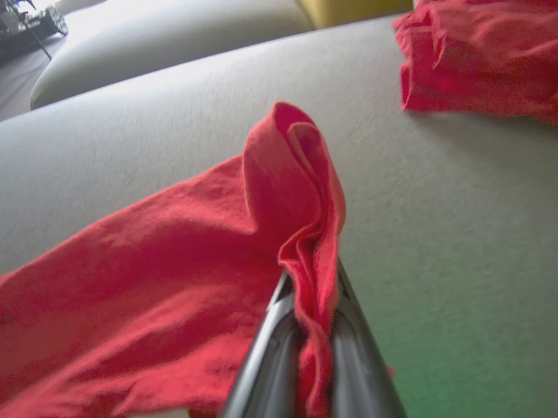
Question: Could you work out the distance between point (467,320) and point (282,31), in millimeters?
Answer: In the real scene, point (467,320) and point (282,31) are separated by 555 mm, point to point.

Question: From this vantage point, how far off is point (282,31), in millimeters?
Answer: The camera is separated from point (282,31) by 523 mm.

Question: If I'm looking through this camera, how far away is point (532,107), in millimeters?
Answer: Point (532,107) lies at roughly 158 mm from the camera.

